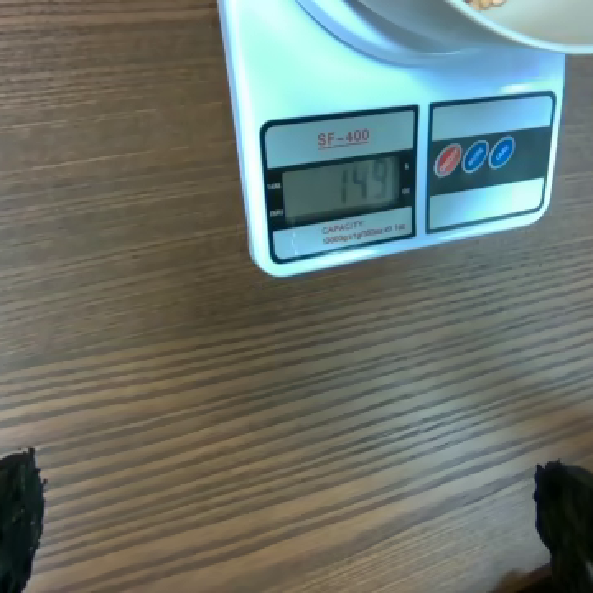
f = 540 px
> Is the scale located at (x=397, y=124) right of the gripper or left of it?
Right.
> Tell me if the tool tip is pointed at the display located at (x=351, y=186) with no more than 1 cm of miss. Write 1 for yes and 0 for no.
0
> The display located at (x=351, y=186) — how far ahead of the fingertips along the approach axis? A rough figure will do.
14 cm.
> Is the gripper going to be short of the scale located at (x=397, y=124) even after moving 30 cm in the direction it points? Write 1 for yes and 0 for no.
0
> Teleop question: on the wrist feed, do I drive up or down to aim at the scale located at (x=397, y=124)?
Up.
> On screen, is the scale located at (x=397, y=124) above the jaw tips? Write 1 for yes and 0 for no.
1.
